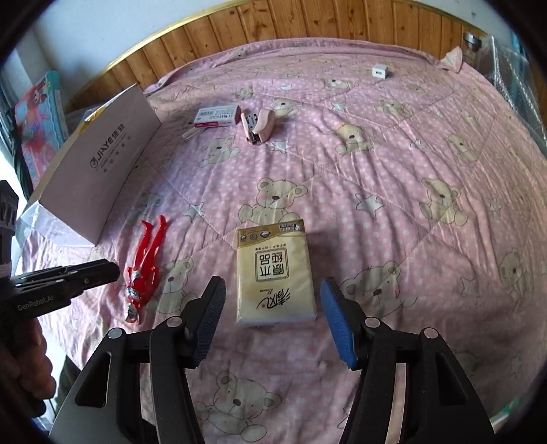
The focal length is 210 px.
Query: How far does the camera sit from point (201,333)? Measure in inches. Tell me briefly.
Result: Measured from the camera, point (201,333) is 2.9 in away.
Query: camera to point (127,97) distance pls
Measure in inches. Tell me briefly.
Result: Point (127,97) has a depth from the camera of 10.7 in.
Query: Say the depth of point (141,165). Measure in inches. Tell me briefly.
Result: The camera sees point (141,165) at a depth of 12.4 in.
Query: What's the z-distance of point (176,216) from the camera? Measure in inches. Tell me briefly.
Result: Point (176,216) is at a depth of 8.8 in.
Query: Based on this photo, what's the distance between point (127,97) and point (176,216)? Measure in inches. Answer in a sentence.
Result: Taking depth into account, point (127,97) and point (176,216) are 11.4 in apart.
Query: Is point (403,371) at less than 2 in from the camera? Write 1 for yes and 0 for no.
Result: 0
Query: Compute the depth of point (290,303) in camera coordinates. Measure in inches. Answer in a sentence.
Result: The distance from the camera to point (290,303) comes out to 5.0 in.
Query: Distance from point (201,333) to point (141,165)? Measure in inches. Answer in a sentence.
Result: Point (201,333) lies at a distance from point (141,165) of about 13.9 in.
